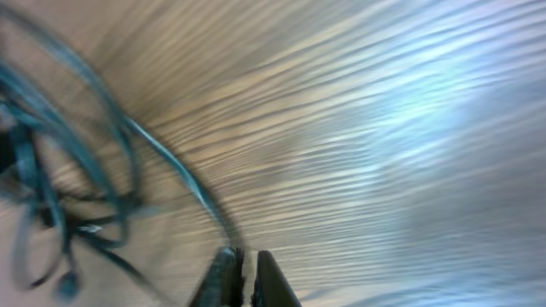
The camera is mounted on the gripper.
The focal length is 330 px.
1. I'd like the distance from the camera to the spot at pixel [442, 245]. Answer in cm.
19.2 cm.
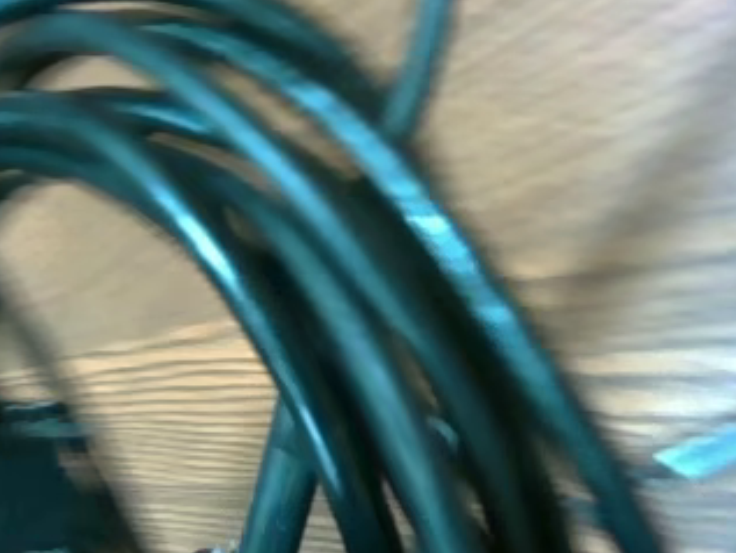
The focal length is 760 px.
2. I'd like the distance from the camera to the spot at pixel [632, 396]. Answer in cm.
21.8 cm.
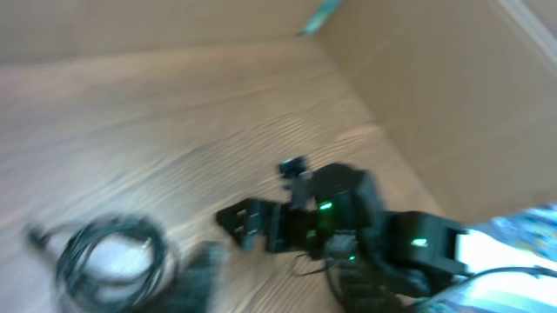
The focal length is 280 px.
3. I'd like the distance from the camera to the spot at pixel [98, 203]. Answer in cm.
43.4 cm.
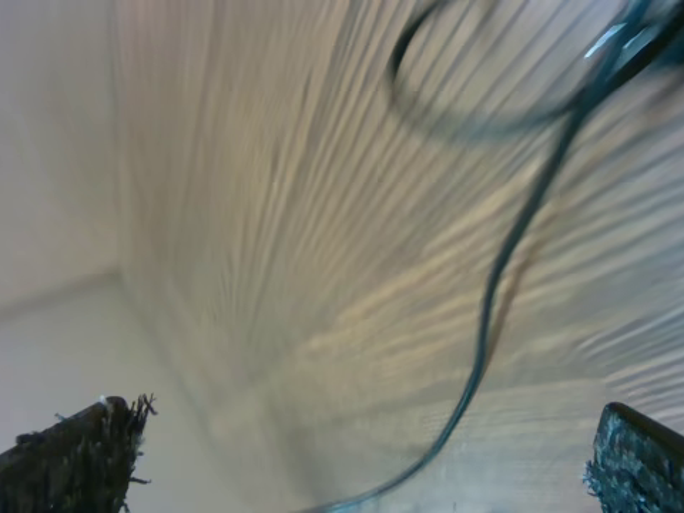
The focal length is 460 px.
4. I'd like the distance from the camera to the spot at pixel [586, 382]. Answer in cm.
19.9 cm.
